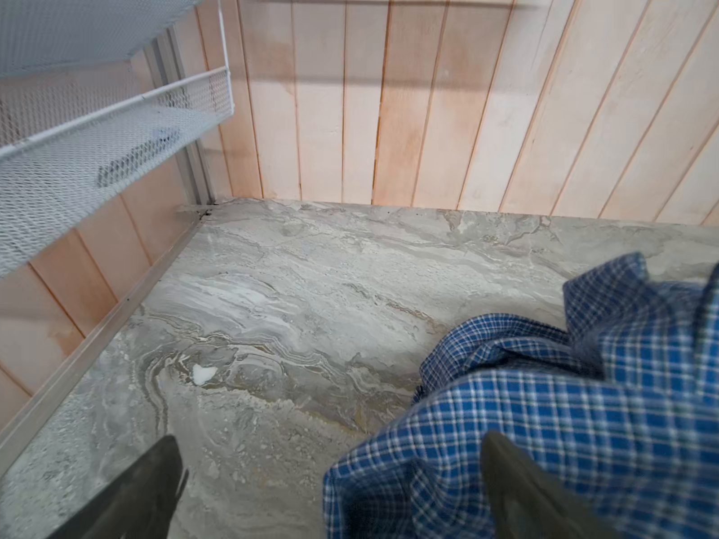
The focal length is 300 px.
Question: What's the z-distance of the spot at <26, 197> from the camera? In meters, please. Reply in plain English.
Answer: Around 0.143 m.

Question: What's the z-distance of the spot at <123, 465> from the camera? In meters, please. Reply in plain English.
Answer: Around 0.187 m.

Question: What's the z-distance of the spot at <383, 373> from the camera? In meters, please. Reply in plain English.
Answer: Around 0.256 m.

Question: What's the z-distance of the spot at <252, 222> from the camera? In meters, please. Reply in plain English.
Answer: Around 0.420 m.

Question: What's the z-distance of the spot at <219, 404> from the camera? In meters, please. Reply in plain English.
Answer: Around 0.224 m.

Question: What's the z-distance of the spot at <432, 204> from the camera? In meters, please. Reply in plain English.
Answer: Around 0.491 m.

